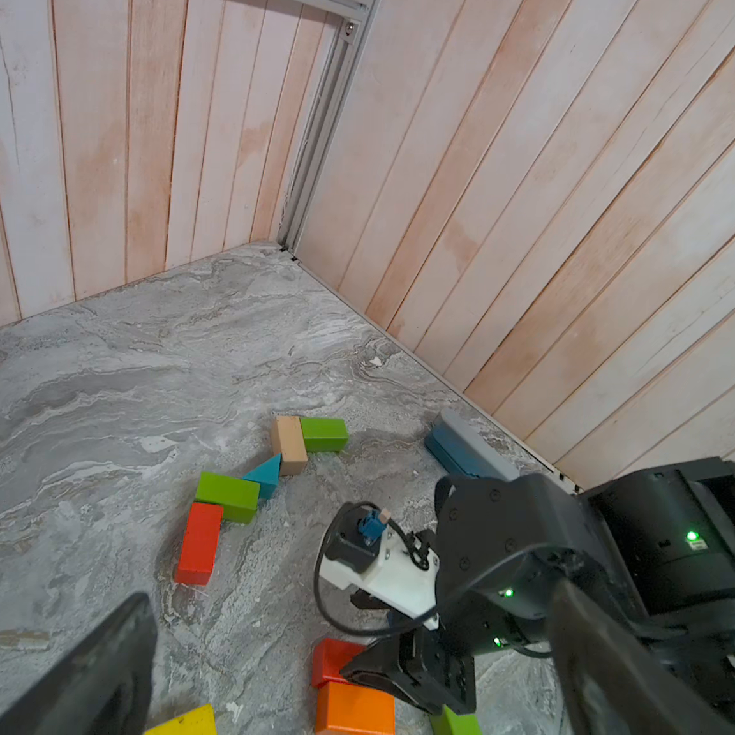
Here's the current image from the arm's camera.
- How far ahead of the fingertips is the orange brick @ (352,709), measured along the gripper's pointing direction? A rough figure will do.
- 0.13 meters.
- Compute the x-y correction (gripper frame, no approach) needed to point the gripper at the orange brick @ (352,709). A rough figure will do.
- Right: 0.00 meters, down: 0.30 meters.
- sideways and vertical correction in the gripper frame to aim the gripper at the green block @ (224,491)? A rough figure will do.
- Left: 0.13 meters, down: 0.21 meters.
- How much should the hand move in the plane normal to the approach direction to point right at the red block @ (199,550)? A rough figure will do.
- Left: 0.13 meters, down: 0.22 meters.
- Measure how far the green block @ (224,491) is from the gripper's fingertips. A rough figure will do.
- 0.36 meters.
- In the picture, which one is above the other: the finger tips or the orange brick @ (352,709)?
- The finger tips.
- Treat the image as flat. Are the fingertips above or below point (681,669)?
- Above.
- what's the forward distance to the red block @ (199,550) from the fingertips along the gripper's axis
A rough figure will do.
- 0.21 meters.
